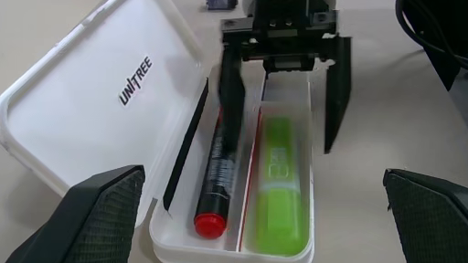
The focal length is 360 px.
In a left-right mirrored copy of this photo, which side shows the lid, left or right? right
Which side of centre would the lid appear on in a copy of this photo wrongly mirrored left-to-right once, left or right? right
